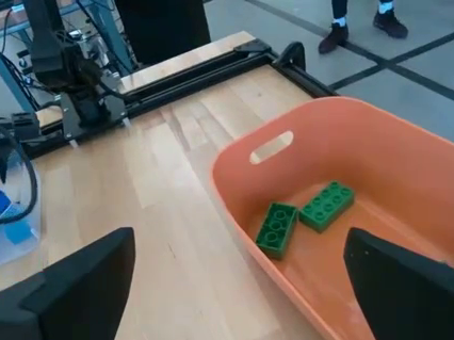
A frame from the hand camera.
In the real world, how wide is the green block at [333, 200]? 0.033m.
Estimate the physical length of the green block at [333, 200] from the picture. 0.068m.
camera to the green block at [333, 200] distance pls 0.400m.
